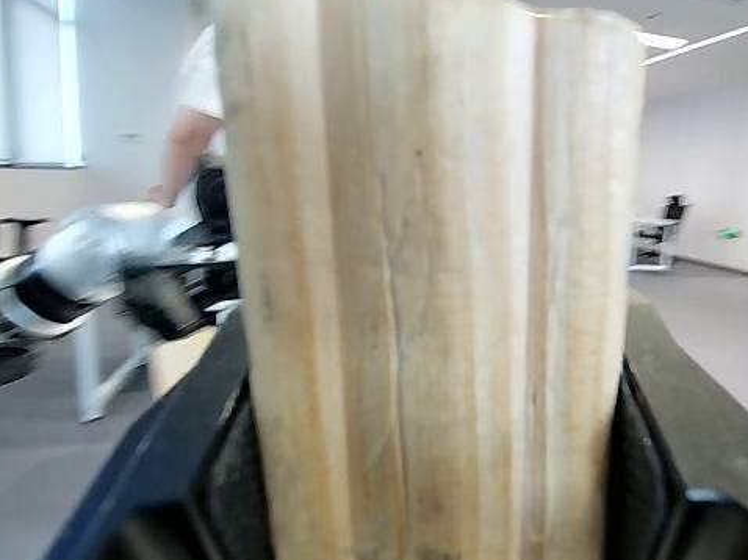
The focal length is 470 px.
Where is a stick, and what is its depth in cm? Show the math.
Location: (432, 135)
Opposite edges: (243, 283), (625, 283)
Span in pixels = 625 - 243 = 382 px
True span ≈ 4.7 cm
Depth = focal length · true span / span in pixels = 470 · 4.7 / 382 = 5.8 cm
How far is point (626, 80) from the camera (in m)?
0.06
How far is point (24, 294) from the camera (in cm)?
36.1
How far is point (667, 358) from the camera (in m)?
0.07
